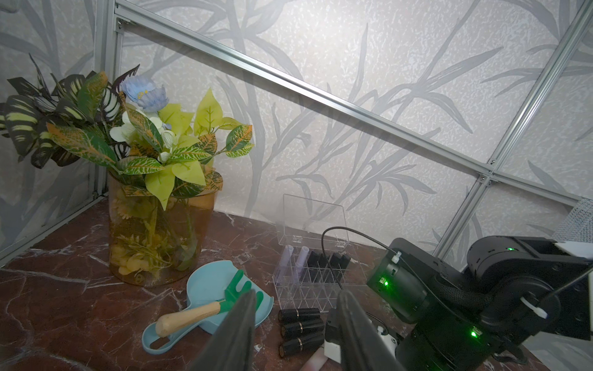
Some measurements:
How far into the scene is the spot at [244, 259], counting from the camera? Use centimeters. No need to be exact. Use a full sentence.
From the viewpoint of this photo, the spot at [244, 259] is 48 cm away.
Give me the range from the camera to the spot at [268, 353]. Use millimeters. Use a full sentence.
Relative to the camera, the spot at [268, 353] sits at a depth of 316 mm.
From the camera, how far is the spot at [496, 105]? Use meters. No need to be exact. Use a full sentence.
The estimated depth of the spot at [496, 105] from the camera is 0.72 m.
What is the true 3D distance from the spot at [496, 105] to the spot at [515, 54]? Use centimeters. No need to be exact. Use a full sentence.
The distance separating the spot at [496, 105] and the spot at [515, 54] is roughly 15 cm.
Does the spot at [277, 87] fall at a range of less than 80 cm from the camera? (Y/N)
Y
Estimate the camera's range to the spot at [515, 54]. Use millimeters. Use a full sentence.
The spot at [515, 54] is at a depth of 670 mm.
